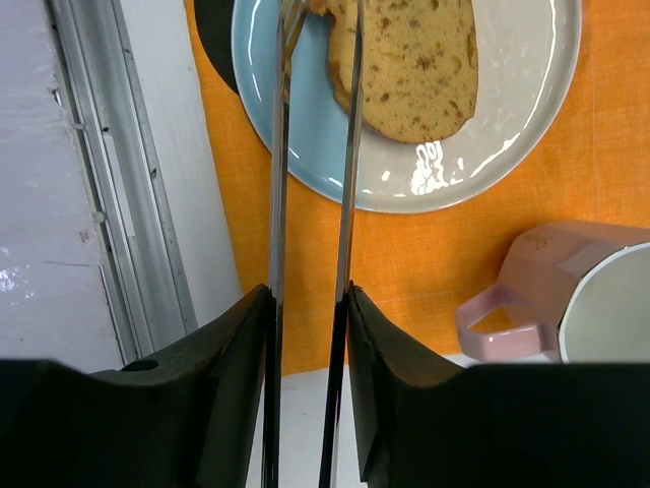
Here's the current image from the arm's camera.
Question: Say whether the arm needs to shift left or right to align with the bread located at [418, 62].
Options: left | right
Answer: right

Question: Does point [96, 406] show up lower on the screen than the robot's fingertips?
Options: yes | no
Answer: yes

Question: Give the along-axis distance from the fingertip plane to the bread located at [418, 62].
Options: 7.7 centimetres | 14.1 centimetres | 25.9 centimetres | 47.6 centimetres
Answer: 14.1 centimetres

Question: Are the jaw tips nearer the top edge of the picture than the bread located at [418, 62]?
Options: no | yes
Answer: no

